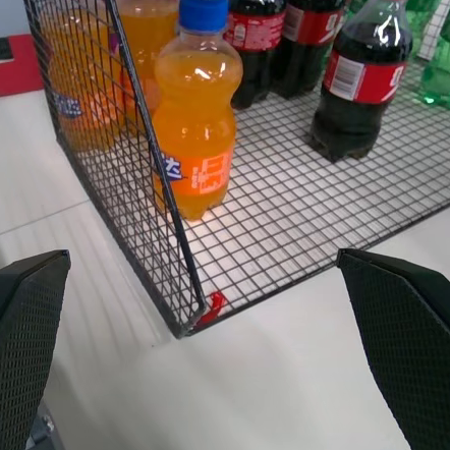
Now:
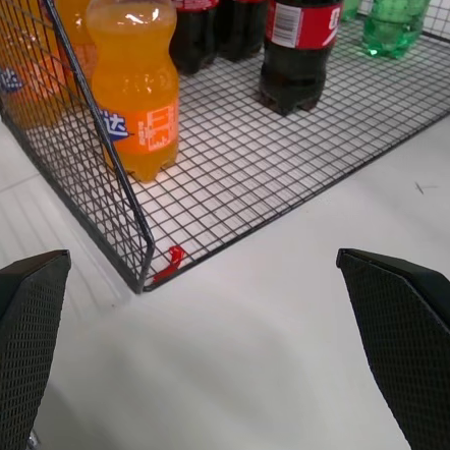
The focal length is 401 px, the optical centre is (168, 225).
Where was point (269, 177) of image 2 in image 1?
[313, 228]
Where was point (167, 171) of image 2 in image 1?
[213, 211]
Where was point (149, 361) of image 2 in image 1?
[184, 408]
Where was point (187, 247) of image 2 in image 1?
[228, 294]
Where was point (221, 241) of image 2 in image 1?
[262, 292]
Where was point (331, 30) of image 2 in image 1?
[392, 86]
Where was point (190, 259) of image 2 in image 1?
[231, 307]
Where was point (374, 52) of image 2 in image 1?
[430, 100]
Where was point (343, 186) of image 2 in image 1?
[389, 245]
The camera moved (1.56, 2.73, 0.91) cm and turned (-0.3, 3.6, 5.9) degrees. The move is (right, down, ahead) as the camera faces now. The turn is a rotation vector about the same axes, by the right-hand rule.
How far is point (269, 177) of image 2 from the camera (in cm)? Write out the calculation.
Match in image 1: (313, 228)
Lens distortion: small
Without the rotation = (313, 228) rotated by (0.3, -3.6, -5.9) degrees = (285, 213)
Shift in y = 213 − 177 = 36 px
Pixels from centre = 213 − 225 = -12 px
Depth = (focal length × move down − pixels from centre × move ahead) / shift = (401 × 2.73 − (-12) × 0.91) / 36 = (1094.73 − (-10.92)) / 36 = 1105.65 / 36 = 30.7 cm
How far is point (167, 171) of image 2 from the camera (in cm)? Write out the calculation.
Match in image 1: (213, 211)
Lens distortion: small
Without the rotation = (213, 211) rotated by (0.3, -3.6, -5.9) degrees = (186, 206)
Shift in y = 206 − 171 = 35 px
Pixels from centre = 206 − 225 = -19 px
Depth = (focal length × move down − pixels from centre × move ahead) / shift = (401 × 2.73 − (-19) × 0.91) / 35 = (1094.73 − (-17.29)) / 35 = 1112.02 / 35 = 31.8 cm
